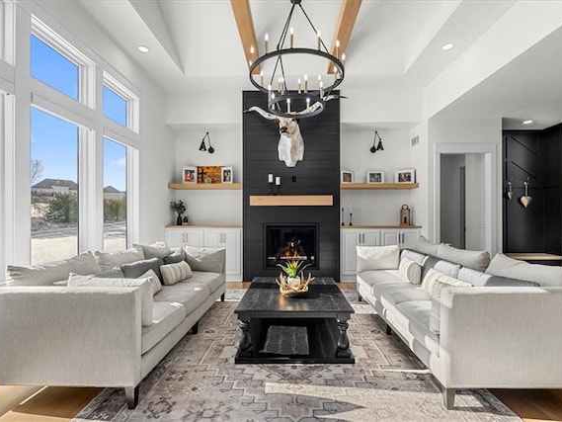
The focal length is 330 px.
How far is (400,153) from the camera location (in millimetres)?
6137

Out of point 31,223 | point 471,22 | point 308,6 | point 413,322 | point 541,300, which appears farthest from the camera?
point 308,6

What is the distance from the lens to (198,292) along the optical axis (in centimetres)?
330

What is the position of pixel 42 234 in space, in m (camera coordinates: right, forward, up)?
(-2.22, 3.15, -0.22)

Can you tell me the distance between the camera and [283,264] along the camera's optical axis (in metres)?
5.66

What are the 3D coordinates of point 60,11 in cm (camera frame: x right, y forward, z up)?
(-204, 312, 185)

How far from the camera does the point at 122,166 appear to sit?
463cm

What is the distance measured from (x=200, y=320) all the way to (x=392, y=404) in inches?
89.5

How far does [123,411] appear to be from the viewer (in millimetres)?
2034

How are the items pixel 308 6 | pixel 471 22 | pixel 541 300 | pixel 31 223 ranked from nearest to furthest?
pixel 541 300
pixel 31 223
pixel 471 22
pixel 308 6

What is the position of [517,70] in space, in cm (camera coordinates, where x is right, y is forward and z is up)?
(252, 346, 150)

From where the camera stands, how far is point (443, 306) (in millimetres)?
2007

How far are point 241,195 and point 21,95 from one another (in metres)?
3.82

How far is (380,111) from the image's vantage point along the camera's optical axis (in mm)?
5547

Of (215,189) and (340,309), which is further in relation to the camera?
(215,189)

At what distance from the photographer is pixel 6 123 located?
8.75 feet

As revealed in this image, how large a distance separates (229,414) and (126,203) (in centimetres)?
359

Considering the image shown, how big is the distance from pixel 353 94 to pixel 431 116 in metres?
1.31

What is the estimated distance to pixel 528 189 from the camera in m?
6.08

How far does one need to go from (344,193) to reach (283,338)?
3.64 metres

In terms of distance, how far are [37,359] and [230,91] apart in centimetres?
475

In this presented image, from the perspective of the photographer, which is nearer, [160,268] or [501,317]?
[501,317]

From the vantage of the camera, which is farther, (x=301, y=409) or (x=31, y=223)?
(x=31, y=223)
